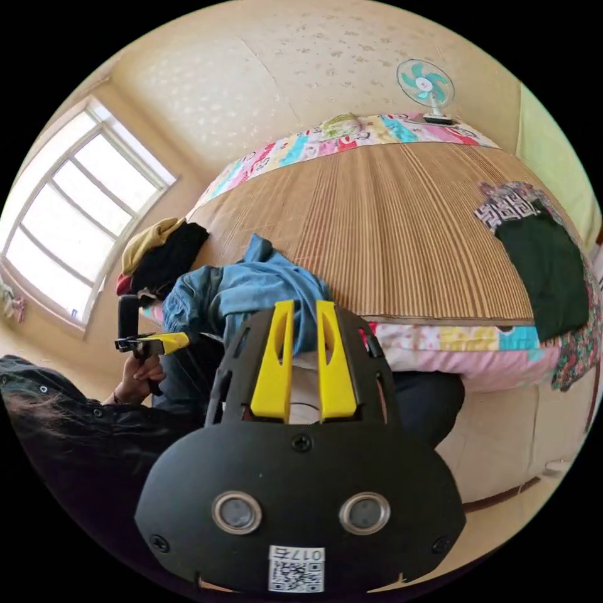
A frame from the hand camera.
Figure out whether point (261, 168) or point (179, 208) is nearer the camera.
Point (261, 168).
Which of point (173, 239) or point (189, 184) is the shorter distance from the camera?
Point (173, 239).
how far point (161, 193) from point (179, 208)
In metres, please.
0.29 m.
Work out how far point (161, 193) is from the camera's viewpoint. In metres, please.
1.32 m.
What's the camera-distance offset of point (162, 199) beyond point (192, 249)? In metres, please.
0.59 m.
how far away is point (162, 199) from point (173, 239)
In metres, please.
1.41 m.
